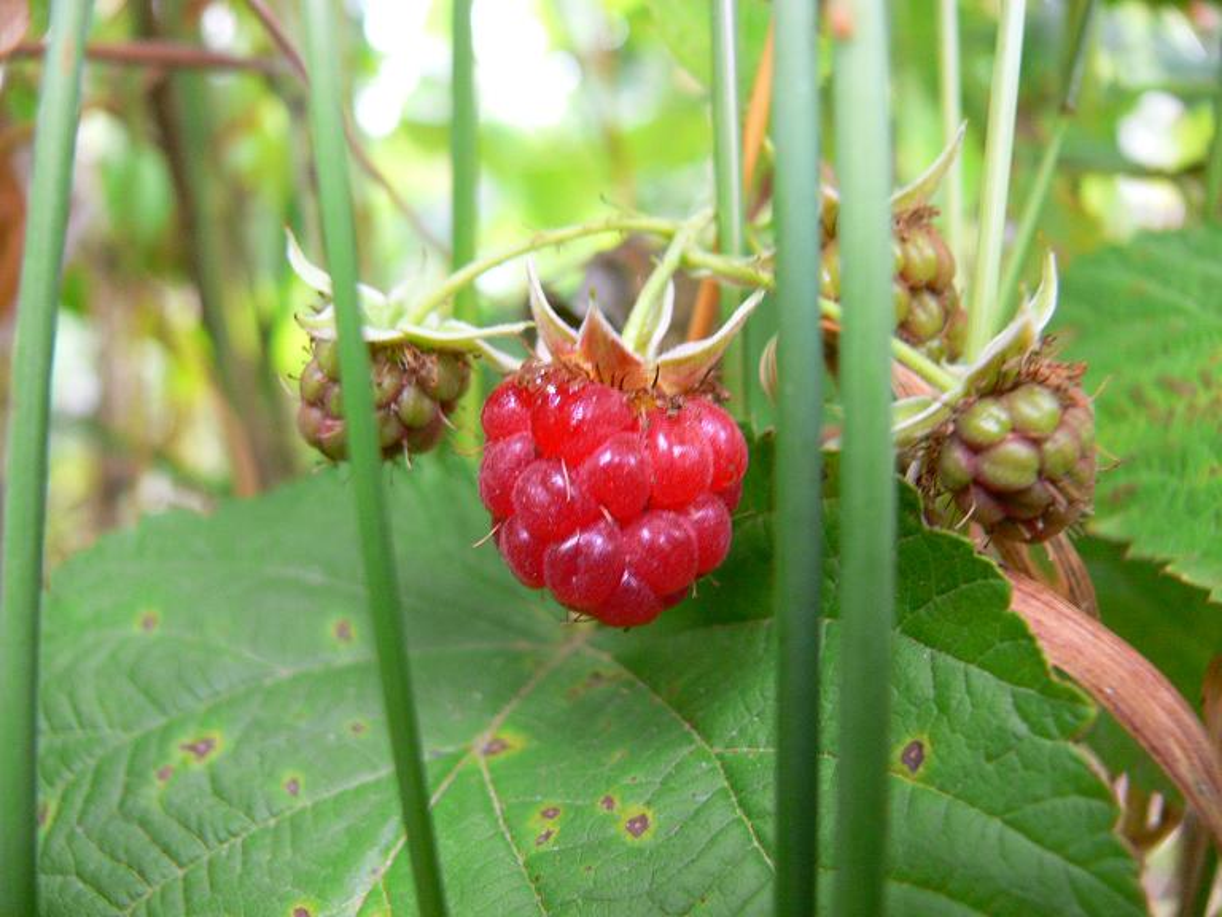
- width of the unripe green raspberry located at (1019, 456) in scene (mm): 10
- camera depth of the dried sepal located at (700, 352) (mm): 106
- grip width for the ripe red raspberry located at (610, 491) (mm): 16
